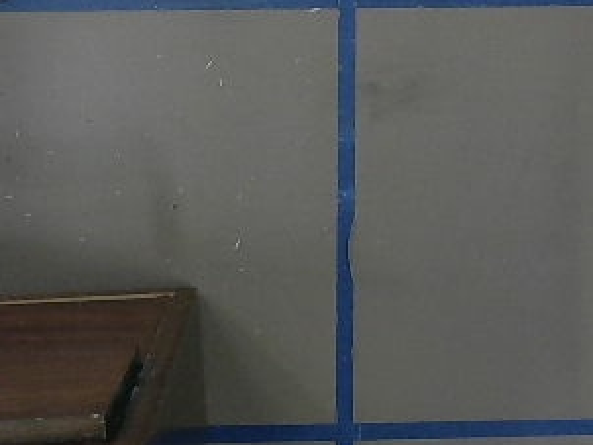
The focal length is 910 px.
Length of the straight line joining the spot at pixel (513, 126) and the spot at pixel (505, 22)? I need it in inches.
2.2 inches

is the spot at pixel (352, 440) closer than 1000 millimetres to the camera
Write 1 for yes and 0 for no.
1

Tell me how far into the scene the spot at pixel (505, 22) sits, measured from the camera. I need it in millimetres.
477 millimetres

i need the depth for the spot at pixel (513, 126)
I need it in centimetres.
48.7 centimetres

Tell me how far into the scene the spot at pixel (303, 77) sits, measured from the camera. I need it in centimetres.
48.0 centimetres

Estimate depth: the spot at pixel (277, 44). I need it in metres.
0.477 metres

